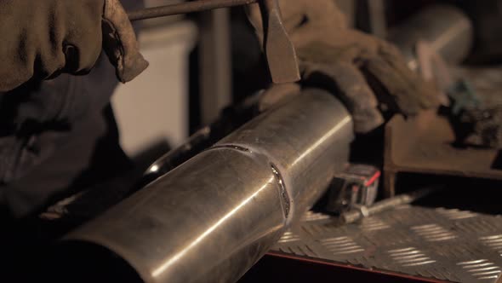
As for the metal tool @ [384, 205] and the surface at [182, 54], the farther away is the surface at [182, 54].
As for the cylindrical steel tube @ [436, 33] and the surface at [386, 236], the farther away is the cylindrical steel tube @ [436, 33].
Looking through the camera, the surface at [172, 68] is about 2.61 meters away.
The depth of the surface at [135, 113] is 2.49 meters.
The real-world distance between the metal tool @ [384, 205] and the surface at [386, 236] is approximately 0.08 meters.
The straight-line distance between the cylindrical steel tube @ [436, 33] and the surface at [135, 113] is 0.88 meters.
